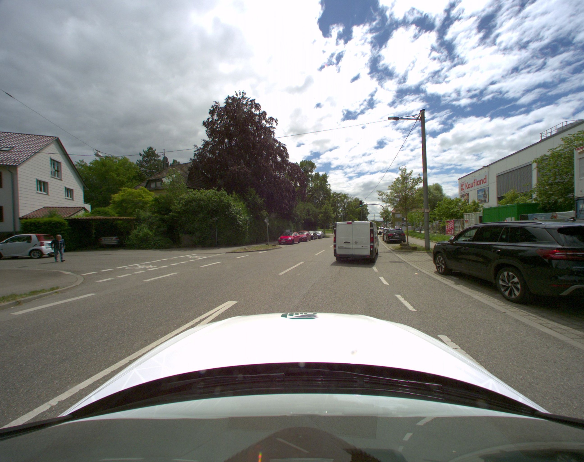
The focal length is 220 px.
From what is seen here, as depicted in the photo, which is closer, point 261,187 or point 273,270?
point 273,270

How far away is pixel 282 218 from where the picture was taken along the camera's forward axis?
36162 mm

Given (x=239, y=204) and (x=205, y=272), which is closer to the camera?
(x=205, y=272)

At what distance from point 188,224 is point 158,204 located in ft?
16.1

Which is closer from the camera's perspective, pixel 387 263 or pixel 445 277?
pixel 445 277

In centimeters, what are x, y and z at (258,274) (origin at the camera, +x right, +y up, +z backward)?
(-133, -155, -769)

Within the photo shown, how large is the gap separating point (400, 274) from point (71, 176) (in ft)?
120

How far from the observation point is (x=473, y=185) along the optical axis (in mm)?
42164

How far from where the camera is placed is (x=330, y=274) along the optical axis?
293 inches

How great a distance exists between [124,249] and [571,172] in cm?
3260

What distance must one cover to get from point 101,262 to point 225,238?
1038 centimetres

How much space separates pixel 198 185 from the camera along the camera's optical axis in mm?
29393

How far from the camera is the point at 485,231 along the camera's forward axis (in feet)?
18.0

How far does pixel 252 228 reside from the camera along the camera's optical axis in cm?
2459

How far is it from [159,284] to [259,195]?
67.0 feet

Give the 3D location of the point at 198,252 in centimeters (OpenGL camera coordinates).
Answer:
(-770, -180, -1716)

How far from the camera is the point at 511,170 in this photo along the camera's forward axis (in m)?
31.6

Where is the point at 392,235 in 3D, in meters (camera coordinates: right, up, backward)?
(9.43, -0.54, -21.30)

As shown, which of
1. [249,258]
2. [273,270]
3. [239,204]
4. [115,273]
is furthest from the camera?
[239,204]

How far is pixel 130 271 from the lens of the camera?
32.4ft

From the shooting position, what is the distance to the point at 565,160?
600 inches

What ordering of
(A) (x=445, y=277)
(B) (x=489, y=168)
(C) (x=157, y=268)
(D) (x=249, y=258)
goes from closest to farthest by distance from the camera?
(A) (x=445, y=277)
(C) (x=157, y=268)
(D) (x=249, y=258)
(B) (x=489, y=168)

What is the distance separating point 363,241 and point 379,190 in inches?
319
